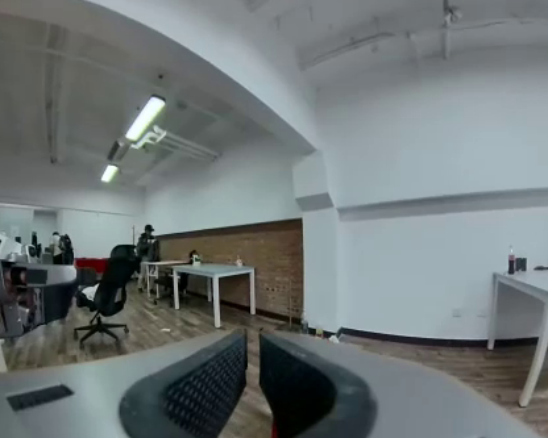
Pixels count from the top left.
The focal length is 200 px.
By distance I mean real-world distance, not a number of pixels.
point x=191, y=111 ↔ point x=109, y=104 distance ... 4.6 feet.
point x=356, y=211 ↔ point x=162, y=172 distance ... 16.0 feet.
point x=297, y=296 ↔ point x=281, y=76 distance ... 8.3 feet.
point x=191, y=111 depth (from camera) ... 9.5 feet.
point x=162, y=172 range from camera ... 16.0 feet.
